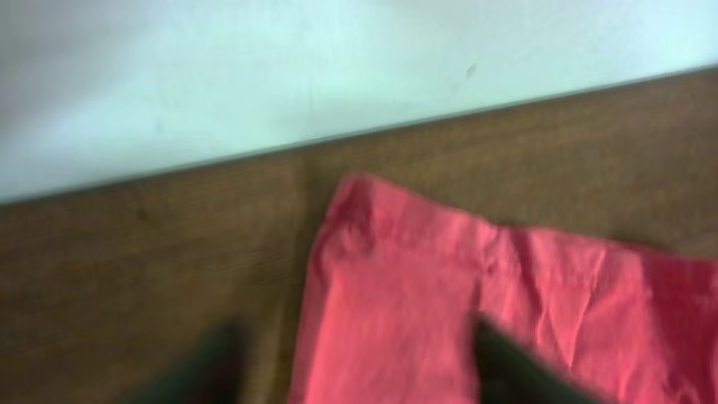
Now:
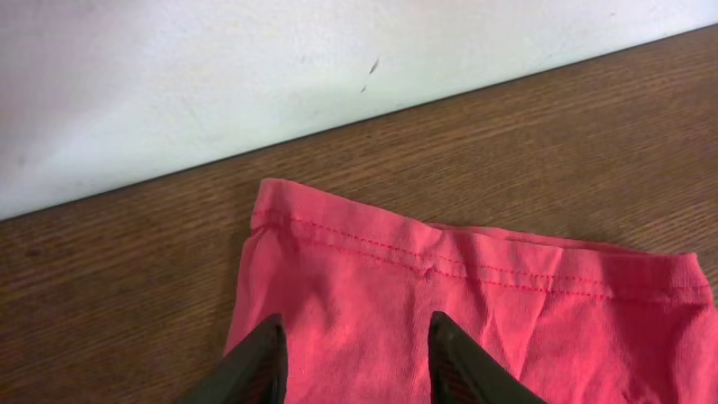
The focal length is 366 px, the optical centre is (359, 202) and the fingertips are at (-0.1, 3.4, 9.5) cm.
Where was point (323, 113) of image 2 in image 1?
[414, 108]
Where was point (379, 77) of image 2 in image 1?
[472, 81]
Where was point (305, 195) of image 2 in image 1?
[387, 192]
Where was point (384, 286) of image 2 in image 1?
[451, 279]
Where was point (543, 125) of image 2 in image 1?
[606, 137]
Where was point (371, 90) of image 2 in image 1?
[462, 91]
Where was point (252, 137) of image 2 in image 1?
[348, 124]
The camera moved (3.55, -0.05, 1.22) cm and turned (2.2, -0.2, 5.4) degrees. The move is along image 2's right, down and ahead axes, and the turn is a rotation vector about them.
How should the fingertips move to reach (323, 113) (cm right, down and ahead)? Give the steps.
In image 1: (414, 108)
Lens distortion: small
Corrected for the turn = (414, 108) rotated by (-2.2, 0.2, -5.4) degrees = (406, 118)
Shift in x = 406 - 323 = 83 px
Pixels from centre = 406 - 359 = 47 px
Depth = (focal length * move right - pixels from centre * move ahead) / shift = (366 * 3.55 - 47 * 1.22) / 83 = (1299.3 - 57.34) / 83 = 1241.96 / 83 = 15.0 cm
Right of the camera = (x - centre x) * depth / focal length = (323 - 359) * 15.0 / 366 = -1.5 cm
Down from the camera = (y - centre y) * depth / focal length = (113 - 202) * 15.0 / 366 = -3.6 cm
From the fingertips = (right, down, depth) - fingertips = (-1.5, -3.6, 15.0) - (-0.1, 3.4, 9.5) = (-1.4, -7.0, 5.5) cm
Would closing now pinch that exact spot? no
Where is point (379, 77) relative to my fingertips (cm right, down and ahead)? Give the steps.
In image 1: (472, 81)
Lens distortion: small
Corrected for the turn = (472, 81) rotated by (-2.2, 0.2, -5.4) degrees = (461, 86)
Shift in x = 461 - 379 = 82 px
Pixels from centre = 461 - 359 = 102 px
Depth = (focal length * move right - pixels from centre * move ahead) / shift = (366 * 3.55 - 102 * 1.22) / 82 = (1299.3 - 124.44) / 82 = 1174.86 / 82 = 14.3 cm
Right of the camera = (x - centre x) * depth / focal length = (379 - 359) * 14.3 / 366 = 0.8 cm
Down from the camera = (y - centre y) * depth / focal length = (77 - 202) * 14.3 / 366 = -4.9 cm
From the fingertips = (right, down, depth) - fingertips = (0.8, -4.9, 14.3) - (-0.1, 3.4, 9.5) = (0.9, -8.3, 4.8) cm
Would closing now pinch that exact spot? no
